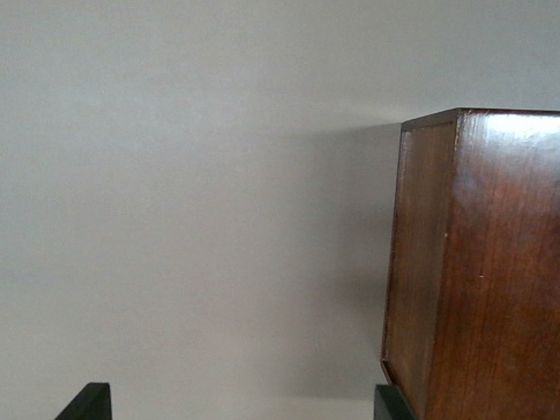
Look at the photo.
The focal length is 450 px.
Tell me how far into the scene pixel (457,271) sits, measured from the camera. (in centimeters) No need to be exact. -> Maybe 42cm.
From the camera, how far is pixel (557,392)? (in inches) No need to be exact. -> Estimated at 17in.
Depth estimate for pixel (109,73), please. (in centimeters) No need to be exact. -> I'd estimate 61cm.
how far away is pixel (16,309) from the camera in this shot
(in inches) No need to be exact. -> Roughly 26in.
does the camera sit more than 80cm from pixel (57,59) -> no
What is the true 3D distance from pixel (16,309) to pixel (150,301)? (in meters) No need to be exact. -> They're about 0.21m apart.
